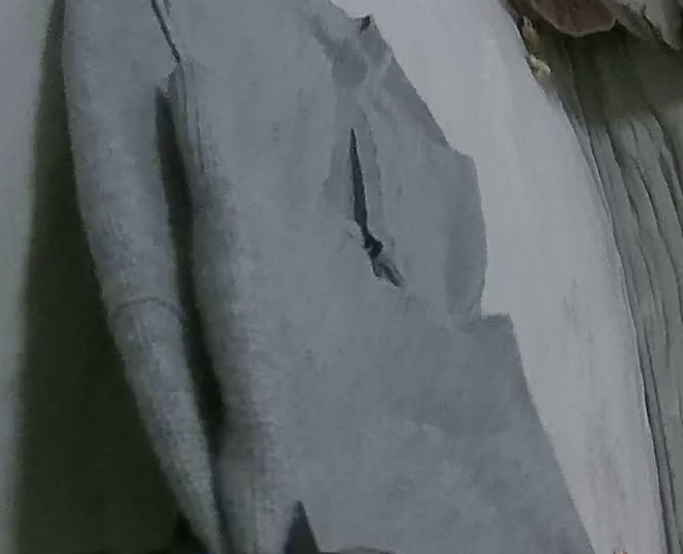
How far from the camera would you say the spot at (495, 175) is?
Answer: roughly 634 mm
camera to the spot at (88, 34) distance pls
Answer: roughly 206 mm
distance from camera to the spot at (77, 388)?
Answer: roughly 193 mm
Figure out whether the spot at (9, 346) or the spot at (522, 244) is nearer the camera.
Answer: the spot at (9, 346)
